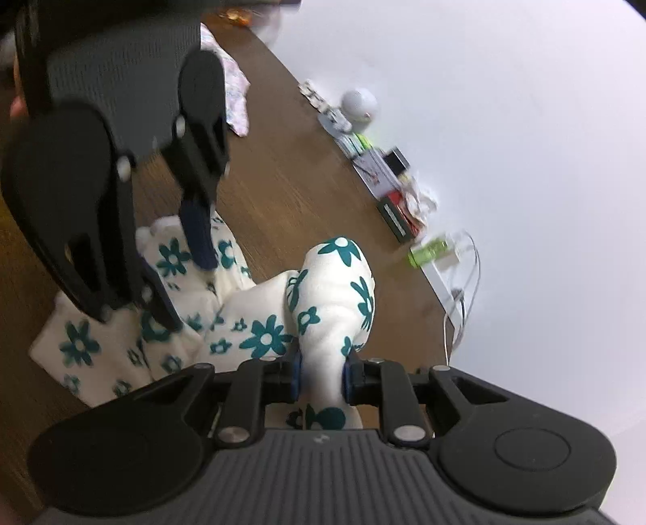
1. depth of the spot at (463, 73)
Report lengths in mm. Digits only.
513
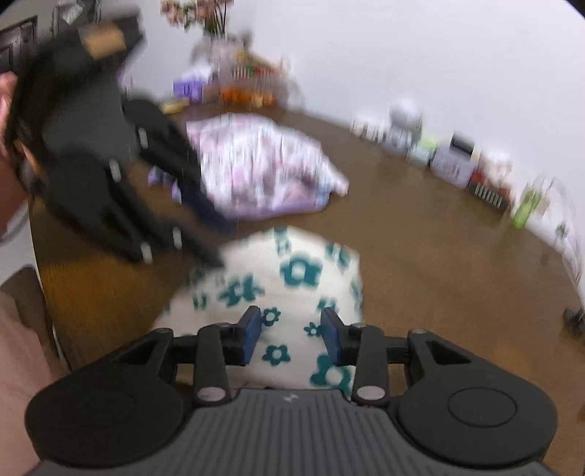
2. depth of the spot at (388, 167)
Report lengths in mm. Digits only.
544
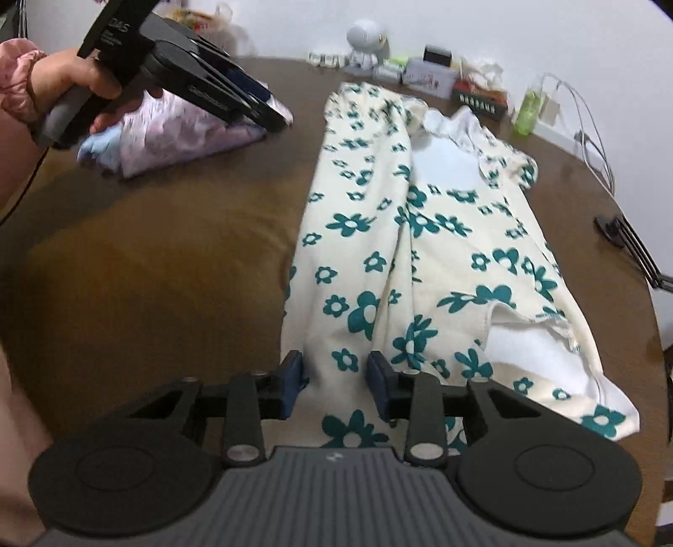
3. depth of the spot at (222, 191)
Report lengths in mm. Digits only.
286
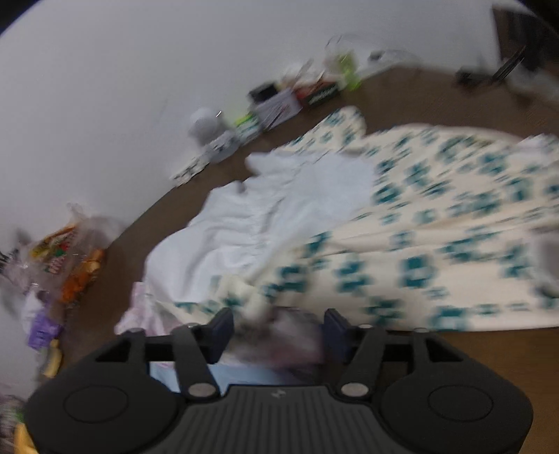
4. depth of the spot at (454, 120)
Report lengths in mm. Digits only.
302
